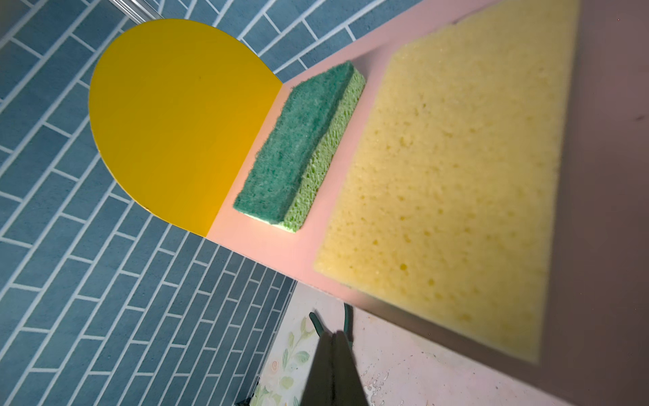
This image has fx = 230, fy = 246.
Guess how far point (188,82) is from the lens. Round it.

22 cm

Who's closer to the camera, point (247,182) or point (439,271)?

point (439,271)

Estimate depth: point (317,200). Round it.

15 cm

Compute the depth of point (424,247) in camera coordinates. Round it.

7 cm

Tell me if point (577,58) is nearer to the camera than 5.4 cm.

no

